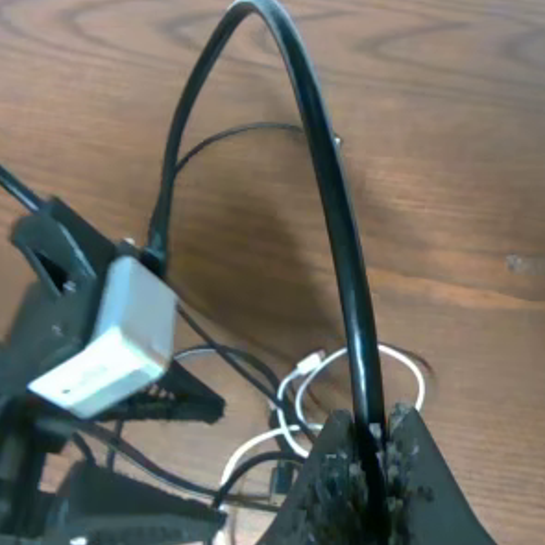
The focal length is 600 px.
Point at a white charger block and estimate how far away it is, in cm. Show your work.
Pixel: (121, 363)
Endpoints: (73, 412), (161, 282)
Apparent size = √((161 - 73)² + (412 - 282)²) = 157 px
Physical size ≈ 5.3 cm
Distance = focal length × physical size / apparent size = 600 × 5.3 / 157 = 20.3 cm
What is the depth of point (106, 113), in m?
0.562
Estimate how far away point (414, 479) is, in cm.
7.7
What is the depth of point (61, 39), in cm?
60.0
